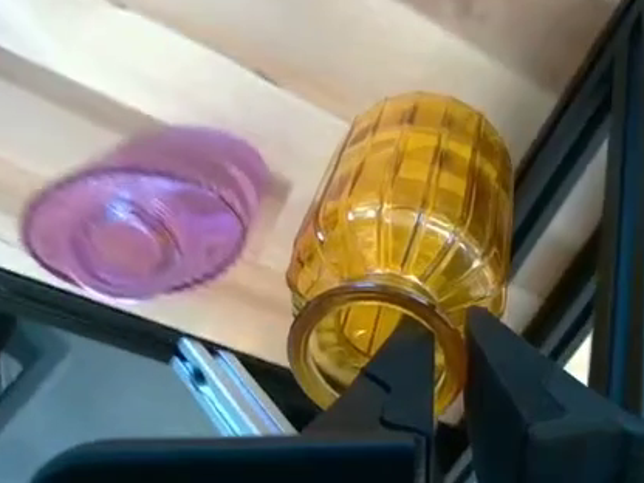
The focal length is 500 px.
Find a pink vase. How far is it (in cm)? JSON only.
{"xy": [135, 228], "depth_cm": 15.7}
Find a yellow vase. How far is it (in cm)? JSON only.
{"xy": [400, 253], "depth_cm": 10.8}
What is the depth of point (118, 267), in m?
0.158
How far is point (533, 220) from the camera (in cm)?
23.2
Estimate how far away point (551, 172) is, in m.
0.223
